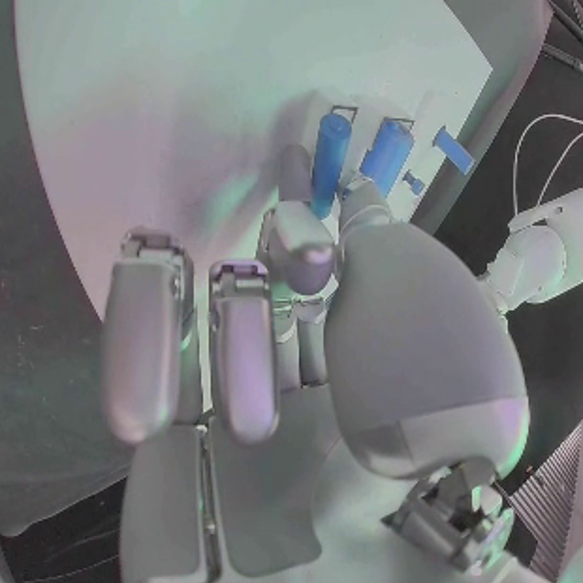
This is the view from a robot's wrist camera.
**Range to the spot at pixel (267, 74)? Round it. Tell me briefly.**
About 0.08 metres from the camera.

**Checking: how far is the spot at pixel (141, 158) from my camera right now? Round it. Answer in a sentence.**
That's 0.08 metres.

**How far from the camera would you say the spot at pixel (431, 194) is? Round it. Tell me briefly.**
Somewhere near 0.36 metres.

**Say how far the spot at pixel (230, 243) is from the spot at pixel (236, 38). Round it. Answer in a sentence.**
They're about 0.09 metres apart.

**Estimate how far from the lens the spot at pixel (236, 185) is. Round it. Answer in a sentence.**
It's roughly 0.11 metres from the lens.

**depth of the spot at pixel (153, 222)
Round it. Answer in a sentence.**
The camera is 0.10 metres from the spot at pixel (153, 222).

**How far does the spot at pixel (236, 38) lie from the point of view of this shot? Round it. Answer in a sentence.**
Its depth is about 0.07 metres.

